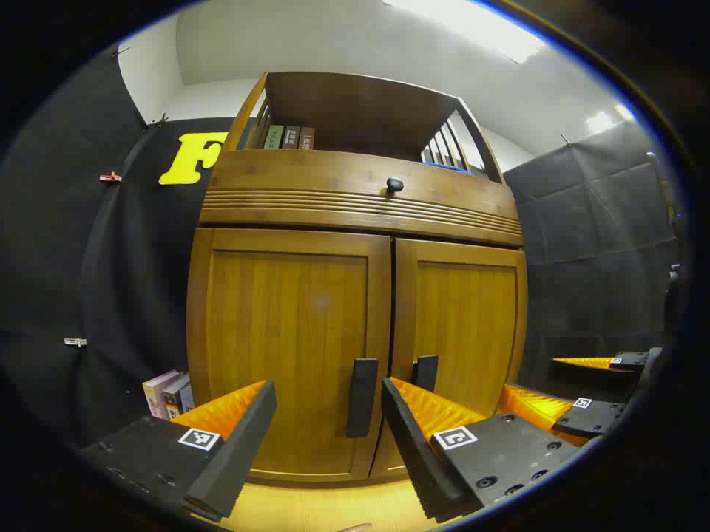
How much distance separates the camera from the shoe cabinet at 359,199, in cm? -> 33.8 cm
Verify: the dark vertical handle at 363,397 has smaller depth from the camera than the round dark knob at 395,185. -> yes
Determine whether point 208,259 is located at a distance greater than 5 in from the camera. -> yes
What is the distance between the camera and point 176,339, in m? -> 0.588 m
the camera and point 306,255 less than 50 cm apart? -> yes
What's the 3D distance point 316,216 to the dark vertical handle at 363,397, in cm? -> 28.1 cm
